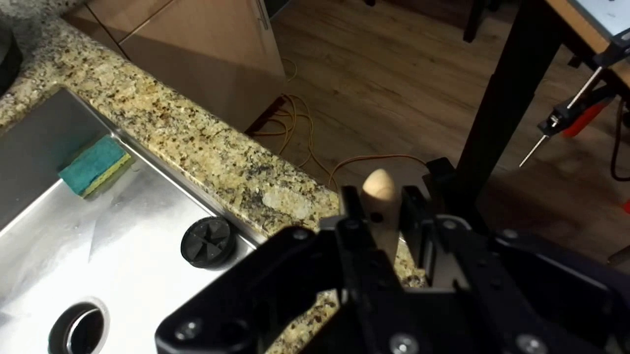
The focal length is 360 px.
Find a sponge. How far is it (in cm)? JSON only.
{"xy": [104, 156], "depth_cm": 67.9}
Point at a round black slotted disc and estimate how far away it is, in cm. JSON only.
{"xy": [208, 241], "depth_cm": 56.8}
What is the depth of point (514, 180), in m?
1.31
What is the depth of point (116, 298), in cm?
57.9
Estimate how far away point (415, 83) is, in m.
1.57
